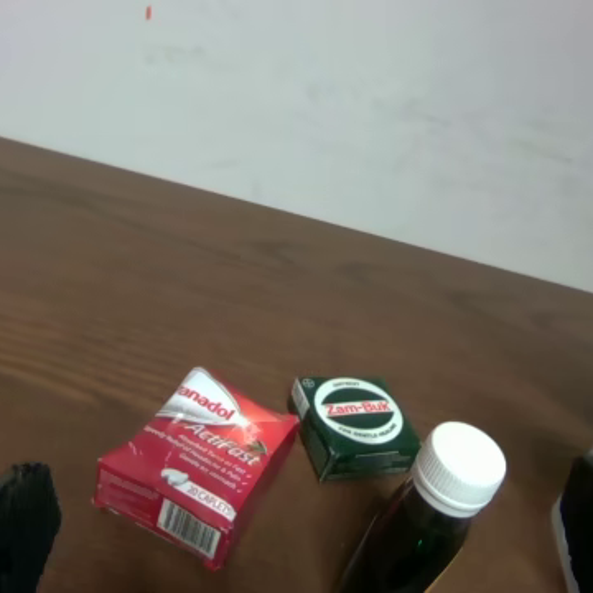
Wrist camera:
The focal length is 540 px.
Q: How much space is there between your fingertips and the dark bottle?
A: approx 134 mm
Q: how far sideways is the white cap from the tool tip
A: About 59 mm right.
Q: What is the depth gap between the gripper fingertips and the red Panadol box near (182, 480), along the approach direction only?
A: 117 mm in the pointing direction.
